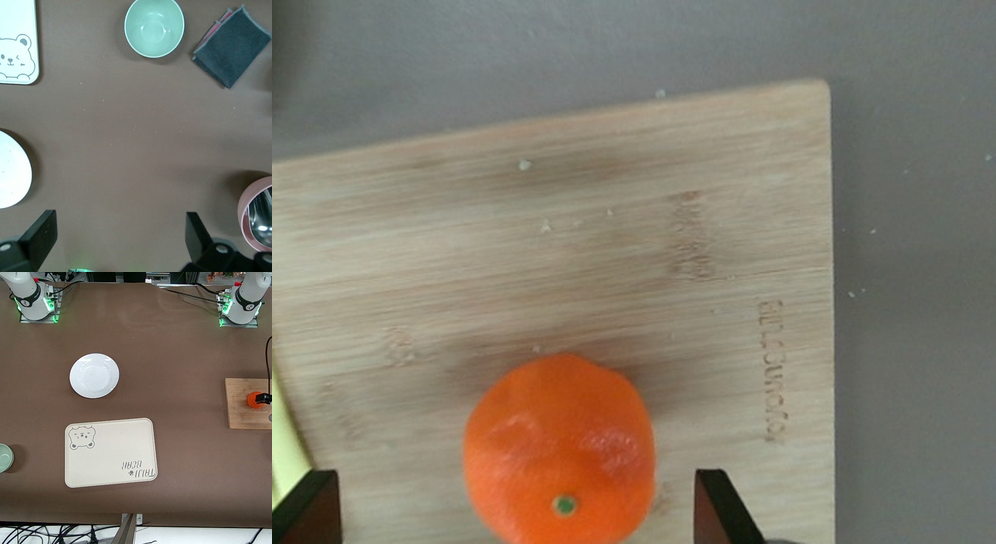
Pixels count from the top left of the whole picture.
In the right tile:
How far away is the orange near <558, 455> from the hand's fingertips? Reply in plain English. The fingertips are 38 millimeters from the orange near <558, 455>.
